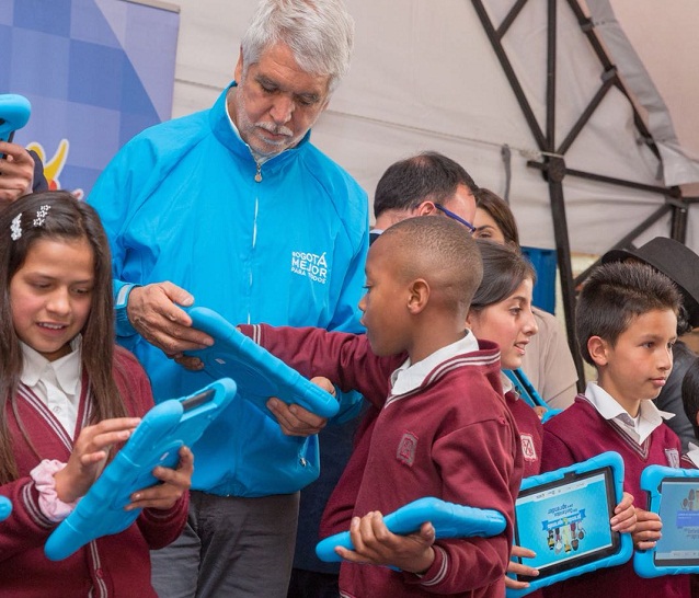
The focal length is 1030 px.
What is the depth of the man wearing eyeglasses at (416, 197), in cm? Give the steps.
Endpoints: (373, 198), (476, 198)
Real span ≈ 29.0 cm
Apparent span = 476 - 373 = 103 px
Distance = focal length · real span / apparent span = 1030 · 29.0 / 103 = 290.0 cm
